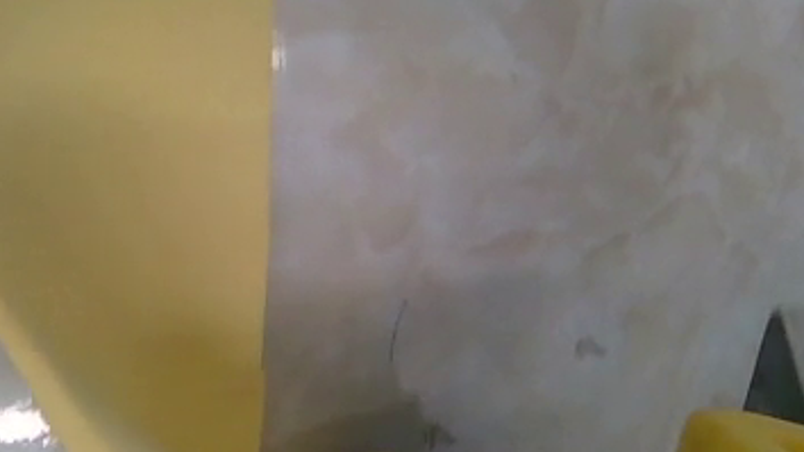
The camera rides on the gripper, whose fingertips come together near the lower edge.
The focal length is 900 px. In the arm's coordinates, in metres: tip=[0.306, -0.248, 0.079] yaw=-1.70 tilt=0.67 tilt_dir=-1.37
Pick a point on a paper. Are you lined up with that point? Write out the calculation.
Paper: pixel (78, 94)
Spot straight below the gripper: (56, 253)
Gap right in the picture: about 0.005 m
Gap up in the picture: about 0.026 m
Picture right, in the arm's axes = (cos(yaw), sin(yaw)) = (cos(-1.70), sin(-1.70)) = (-0.129, -0.992)
Picture up, in the arm's axes = (-sin(yaw), cos(yaw)) = (0.992, -0.129)
Move = gap right * picture right + gap up * picture up = 0.005 * (-0.129, -0.992) + 0.026 * (0.992, -0.129) = (0.025, -0.008) m
Target = tip + move = (0.306, -0.248) + (0.025, -0.008) = (0.331, -0.256) m
Distance to move = sqrt(0.025^2 + (-0.008)^2) = 0.026 m
Lined up (within 0.02 m)? 0.026 >= 0.02, so no
